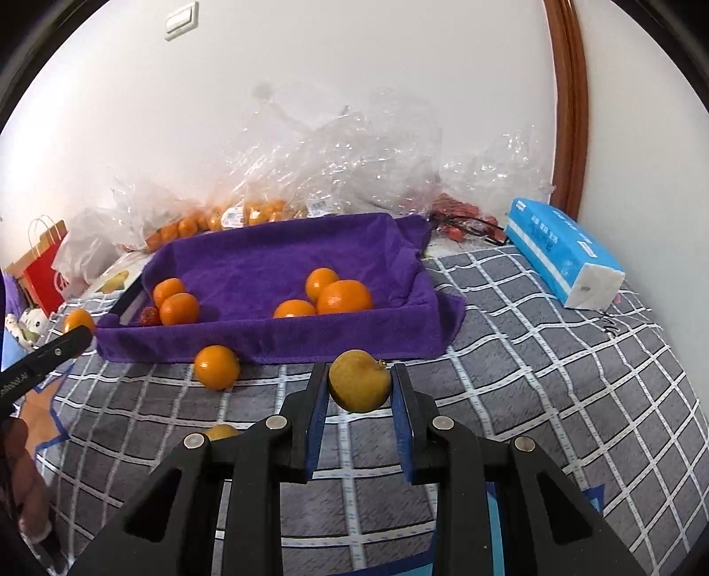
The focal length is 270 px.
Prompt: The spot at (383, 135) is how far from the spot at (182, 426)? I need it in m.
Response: about 0.358 m

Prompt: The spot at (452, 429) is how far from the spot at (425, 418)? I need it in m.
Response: about 0.011 m

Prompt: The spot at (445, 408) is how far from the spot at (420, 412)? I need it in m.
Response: about 0.084 m

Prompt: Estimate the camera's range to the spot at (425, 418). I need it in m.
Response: about 0.083 m

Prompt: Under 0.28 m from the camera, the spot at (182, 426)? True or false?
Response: true

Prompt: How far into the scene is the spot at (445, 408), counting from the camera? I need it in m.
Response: about 0.155 m

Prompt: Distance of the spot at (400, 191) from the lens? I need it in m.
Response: about 0.353 m

